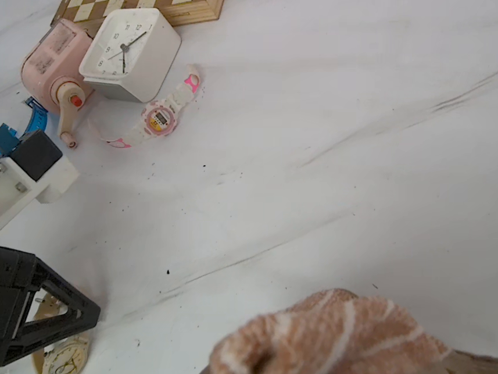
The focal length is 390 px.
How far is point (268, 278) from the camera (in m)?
0.280
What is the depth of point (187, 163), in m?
0.355
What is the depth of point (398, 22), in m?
0.324
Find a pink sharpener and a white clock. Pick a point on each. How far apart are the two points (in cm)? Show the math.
Pink sharpener: pixel (52, 78), depth: about 41.6 cm
White clock: pixel (133, 49), depth: about 40.0 cm
Offset across the image: about 9.5 cm
Depth offset = 41.6 - 40.0 = 1.6 cm
Total distance = sqrt(offset across the image^2 + depth offset^2) = sqrt(9.5^2 + 1.6^2) = 9.6 cm
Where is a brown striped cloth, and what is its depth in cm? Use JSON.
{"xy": [339, 357], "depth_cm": 8.1}
